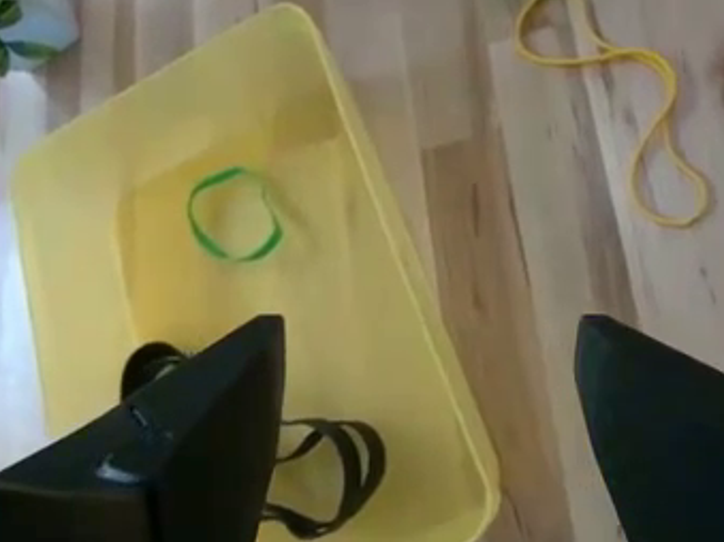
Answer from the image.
- Please tell me the depth of the yellow bin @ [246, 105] as seen from the camera.
A: 245 mm B: 389 mm
- B
- Is the yellow bin located at the right of the gripper, in this picture?
A: Yes B: No
- B
